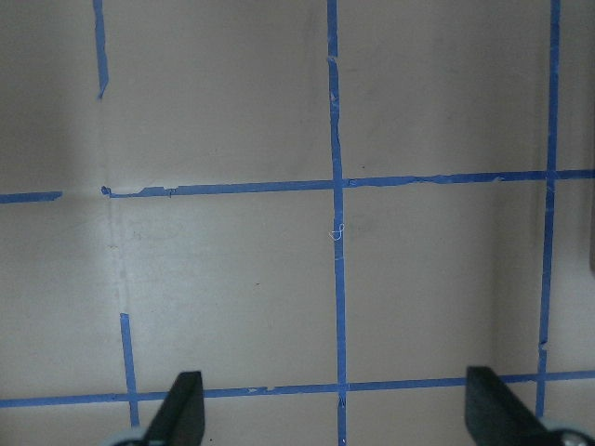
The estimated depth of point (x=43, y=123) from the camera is 18 in.
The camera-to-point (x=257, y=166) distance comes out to 19 in.
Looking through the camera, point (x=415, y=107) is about 18 in away.
